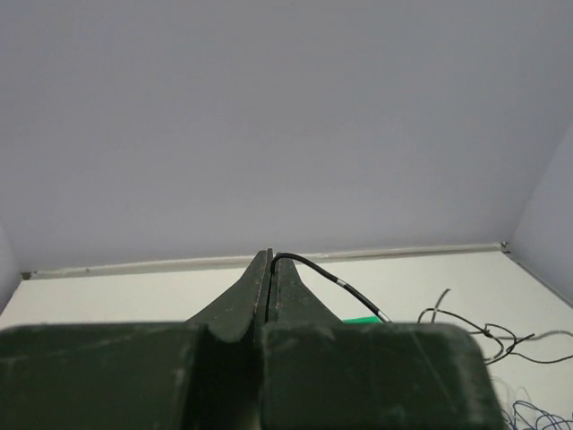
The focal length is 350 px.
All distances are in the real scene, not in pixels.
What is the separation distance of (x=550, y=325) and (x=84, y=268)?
944mm

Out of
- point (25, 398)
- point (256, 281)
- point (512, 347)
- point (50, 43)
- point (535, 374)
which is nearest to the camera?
point (25, 398)

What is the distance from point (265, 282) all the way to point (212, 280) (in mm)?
624

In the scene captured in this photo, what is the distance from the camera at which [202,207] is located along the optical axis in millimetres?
700

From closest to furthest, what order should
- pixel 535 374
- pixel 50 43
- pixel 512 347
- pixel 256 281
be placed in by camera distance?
pixel 256 281
pixel 50 43
pixel 535 374
pixel 512 347

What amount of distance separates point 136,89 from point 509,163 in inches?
32.34

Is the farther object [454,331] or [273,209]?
[273,209]

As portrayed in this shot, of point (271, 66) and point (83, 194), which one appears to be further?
point (83, 194)

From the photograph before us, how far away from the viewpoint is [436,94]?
2.245 ft

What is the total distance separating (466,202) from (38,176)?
2.993ft

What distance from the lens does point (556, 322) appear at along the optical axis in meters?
0.70

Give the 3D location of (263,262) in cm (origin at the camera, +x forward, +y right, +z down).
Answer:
(12.7, -0.9, 1.5)

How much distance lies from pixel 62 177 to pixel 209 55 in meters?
0.33

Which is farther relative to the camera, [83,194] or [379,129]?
[379,129]

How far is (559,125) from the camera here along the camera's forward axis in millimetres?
799

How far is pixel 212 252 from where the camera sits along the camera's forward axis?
76.5 centimetres

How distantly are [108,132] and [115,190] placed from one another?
0.11 meters

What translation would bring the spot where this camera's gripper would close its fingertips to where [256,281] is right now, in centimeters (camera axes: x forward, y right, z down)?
(-4.4, -0.4, 0.2)

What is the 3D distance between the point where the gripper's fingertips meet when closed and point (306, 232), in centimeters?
64.9

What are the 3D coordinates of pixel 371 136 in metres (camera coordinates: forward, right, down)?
(0.701, 0.164, -0.167)

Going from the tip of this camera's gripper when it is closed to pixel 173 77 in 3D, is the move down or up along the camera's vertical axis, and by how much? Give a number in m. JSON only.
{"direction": "up", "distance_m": 0.243}

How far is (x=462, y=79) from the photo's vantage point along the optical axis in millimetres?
679

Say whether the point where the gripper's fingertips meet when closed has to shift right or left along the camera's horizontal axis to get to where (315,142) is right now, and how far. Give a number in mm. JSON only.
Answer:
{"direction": "right", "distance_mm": 57}

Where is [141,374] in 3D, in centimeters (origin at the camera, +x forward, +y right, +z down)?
(3.1, -1.3, 1.4)

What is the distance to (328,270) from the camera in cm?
78.0

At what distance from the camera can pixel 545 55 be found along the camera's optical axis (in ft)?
2.27

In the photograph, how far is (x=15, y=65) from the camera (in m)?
0.49
